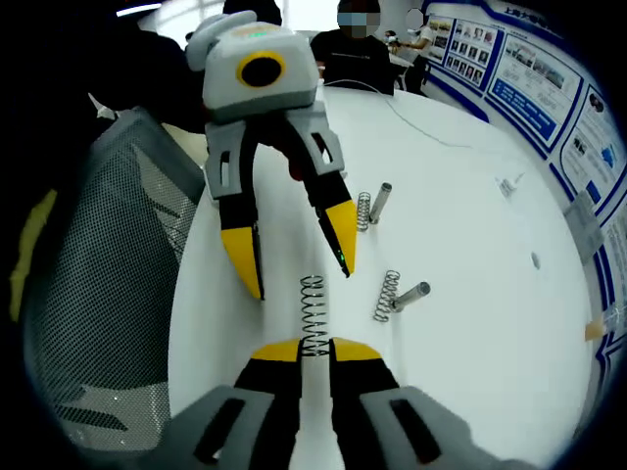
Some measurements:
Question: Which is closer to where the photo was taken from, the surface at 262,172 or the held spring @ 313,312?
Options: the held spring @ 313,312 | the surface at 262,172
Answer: the held spring @ 313,312

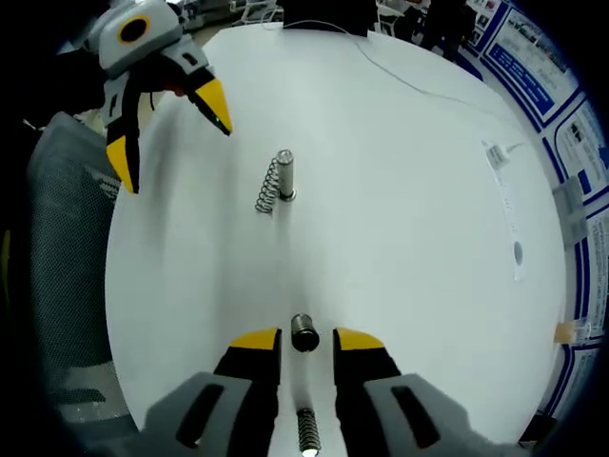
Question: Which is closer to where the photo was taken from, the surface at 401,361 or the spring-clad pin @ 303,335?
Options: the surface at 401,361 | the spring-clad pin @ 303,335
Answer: the spring-clad pin @ 303,335

